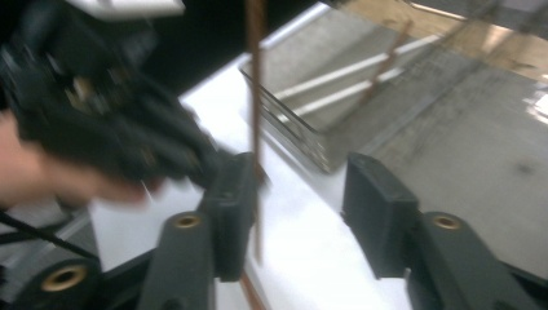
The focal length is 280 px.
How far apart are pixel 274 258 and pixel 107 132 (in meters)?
0.191

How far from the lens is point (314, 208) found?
11.33 inches

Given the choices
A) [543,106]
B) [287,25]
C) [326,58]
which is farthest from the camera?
[287,25]

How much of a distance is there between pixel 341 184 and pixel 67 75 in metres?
0.244

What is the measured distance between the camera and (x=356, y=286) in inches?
9.31

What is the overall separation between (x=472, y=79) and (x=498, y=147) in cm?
7.1

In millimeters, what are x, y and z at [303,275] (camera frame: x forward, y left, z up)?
(253, -27, -109)

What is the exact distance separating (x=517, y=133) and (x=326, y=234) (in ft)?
0.690

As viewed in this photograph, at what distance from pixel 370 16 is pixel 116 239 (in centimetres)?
46.0

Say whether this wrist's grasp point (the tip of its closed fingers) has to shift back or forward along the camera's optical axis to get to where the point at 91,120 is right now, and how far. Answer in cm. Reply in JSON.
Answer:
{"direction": "forward", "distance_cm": 2.7}

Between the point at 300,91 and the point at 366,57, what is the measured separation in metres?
0.106

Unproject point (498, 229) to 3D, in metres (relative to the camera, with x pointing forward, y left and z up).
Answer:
(0.230, -0.185, -0.061)

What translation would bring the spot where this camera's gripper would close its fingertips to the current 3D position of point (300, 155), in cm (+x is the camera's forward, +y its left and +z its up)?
(21.9, -2.3, 0.6)

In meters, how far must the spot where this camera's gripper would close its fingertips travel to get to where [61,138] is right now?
0.113

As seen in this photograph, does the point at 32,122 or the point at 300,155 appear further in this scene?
the point at 300,155

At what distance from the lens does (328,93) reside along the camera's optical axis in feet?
1.219

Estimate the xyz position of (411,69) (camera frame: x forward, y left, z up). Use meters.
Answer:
(0.266, -0.131, 0.082)

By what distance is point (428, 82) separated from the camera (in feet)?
0.994

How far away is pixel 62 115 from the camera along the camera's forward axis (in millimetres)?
129

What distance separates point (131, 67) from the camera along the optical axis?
0.577 ft

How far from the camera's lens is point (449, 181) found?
263mm

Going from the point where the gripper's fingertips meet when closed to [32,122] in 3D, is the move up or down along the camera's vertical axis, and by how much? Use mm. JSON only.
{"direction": "up", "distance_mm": 22}

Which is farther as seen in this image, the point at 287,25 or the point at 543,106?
the point at 287,25

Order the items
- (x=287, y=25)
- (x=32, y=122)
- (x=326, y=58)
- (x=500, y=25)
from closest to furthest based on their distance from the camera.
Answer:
(x=32, y=122) < (x=500, y=25) < (x=326, y=58) < (x=287, y=25)

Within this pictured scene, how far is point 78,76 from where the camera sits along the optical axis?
0.144 m

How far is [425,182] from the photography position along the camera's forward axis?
0.269 meters

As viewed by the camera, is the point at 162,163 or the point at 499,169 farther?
the point at 499,169
